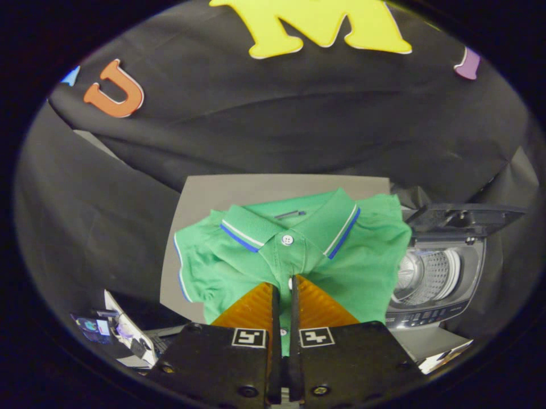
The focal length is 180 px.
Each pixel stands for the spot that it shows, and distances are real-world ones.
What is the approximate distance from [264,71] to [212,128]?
326mm

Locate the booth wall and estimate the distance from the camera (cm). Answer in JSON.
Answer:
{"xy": [288, 125], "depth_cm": 55.6}

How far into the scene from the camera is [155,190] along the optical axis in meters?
0.860

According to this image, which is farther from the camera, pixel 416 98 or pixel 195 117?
pixel 195 117

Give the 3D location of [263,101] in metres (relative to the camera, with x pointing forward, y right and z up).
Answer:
(0.452, -0.034, 0.341)

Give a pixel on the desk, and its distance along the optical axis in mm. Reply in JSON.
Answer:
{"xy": [214, 193], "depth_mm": 328}

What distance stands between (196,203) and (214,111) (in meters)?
0.375

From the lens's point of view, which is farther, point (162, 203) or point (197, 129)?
point (162, 203)

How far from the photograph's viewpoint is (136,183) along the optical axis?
2.417 feet

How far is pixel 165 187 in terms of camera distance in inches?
36.61

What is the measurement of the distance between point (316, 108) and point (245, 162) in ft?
1.526

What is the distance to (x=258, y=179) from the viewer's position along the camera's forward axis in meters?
0.309

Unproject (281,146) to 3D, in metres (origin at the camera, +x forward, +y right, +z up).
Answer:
(0.690, 0.032, 0.264)

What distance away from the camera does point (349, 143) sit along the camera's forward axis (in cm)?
61.8

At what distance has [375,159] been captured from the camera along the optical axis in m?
0.700

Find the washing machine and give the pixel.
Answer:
(438, 278)

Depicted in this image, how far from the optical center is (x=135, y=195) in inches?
29.02

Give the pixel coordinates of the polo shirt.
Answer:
[288,255]

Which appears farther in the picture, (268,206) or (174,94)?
(174,94)

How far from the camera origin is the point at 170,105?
436 millimetres

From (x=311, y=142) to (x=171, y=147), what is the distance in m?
0.605
